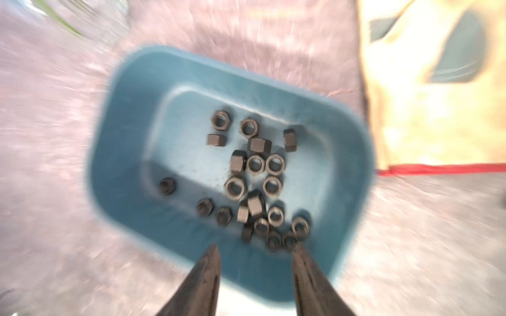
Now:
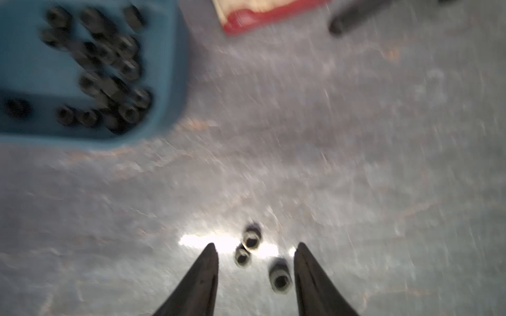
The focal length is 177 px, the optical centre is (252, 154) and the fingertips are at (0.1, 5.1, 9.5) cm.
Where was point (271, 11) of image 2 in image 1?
[442, 167]
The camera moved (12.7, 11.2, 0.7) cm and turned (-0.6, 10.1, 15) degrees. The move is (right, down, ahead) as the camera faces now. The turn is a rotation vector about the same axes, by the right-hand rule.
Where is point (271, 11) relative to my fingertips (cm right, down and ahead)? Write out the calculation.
In image 1: (442, 167)
Lens distortion: small, but non-square pixels can throw off triangulation
Depth ≈ 19.2 cm
Right of the camera ≈ 2.0 cm
Down from the camera ≈ -14.5 cm
From the fingertips = (right, down, depth) − fingertips = (2.0, -14.5, 19.2) − (0.1, 5.1, 9.5) = (1.9, -19.6, 9.7) cm
Between the fingers? no
